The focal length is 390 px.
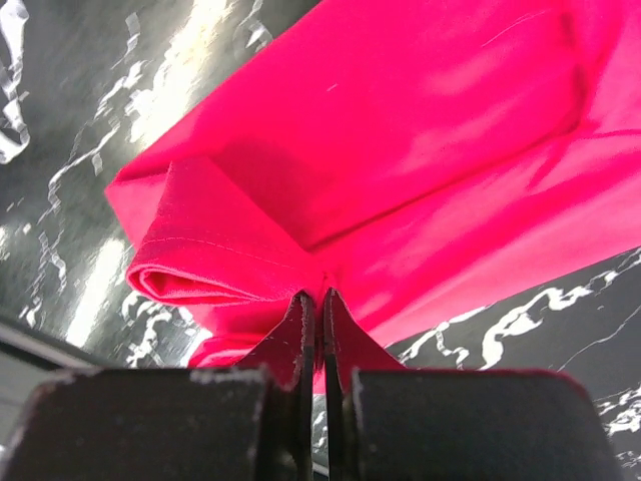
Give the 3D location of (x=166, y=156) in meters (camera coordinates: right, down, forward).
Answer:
(-0.082, -0.045, 0.202)

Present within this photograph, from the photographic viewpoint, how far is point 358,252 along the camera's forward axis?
21.9 centimetres

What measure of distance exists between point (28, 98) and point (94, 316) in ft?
0.480

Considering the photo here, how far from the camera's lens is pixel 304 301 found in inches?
5.05

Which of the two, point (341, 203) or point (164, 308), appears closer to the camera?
point (341, 203)

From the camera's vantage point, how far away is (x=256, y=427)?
0.034 metres

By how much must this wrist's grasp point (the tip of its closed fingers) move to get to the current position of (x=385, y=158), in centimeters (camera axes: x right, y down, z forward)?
(3.2, -6.3, 5.0)

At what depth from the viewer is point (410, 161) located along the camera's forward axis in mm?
200

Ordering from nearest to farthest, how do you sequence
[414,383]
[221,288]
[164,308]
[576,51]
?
[414,383] < [221,288] < [576,51] < [164,308]

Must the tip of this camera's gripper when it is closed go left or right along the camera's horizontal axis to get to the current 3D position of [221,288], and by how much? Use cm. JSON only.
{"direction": "left", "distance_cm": 3.3}

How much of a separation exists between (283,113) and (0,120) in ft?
0.512

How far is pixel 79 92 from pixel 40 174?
59 millimetres

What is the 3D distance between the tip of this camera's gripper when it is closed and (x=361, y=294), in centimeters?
8.2

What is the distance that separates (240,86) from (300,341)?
0.457ft

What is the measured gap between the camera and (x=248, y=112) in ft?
0.625

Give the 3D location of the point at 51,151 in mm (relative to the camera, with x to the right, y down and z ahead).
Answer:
(-152, -52, 216)

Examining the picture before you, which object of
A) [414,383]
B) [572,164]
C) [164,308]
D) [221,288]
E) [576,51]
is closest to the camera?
[414,383]

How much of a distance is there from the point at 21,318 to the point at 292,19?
0.908ft

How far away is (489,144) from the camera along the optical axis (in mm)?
194

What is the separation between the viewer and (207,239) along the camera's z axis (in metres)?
0.141

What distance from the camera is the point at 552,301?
0.811 ft

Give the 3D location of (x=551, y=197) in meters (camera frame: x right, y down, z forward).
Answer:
(0.115, -0.024, 0.197)

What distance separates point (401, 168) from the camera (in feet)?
0.661

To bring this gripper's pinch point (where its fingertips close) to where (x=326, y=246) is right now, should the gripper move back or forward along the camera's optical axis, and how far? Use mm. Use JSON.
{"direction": "forward", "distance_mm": 72}

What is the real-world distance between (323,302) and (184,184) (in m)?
0.084

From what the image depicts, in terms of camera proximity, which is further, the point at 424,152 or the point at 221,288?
the point at 424,152
